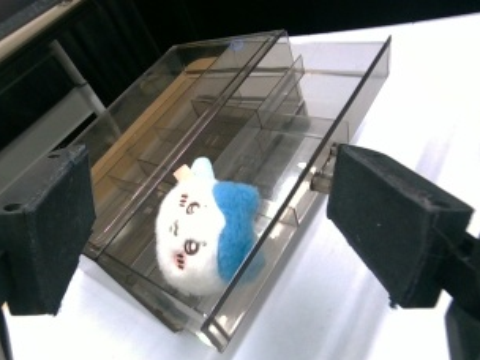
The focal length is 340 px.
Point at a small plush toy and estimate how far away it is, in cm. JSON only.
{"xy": [204, 232], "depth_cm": 17.0}
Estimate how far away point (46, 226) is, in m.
0.079
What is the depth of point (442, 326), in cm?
19.0
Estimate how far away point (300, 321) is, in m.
0.222
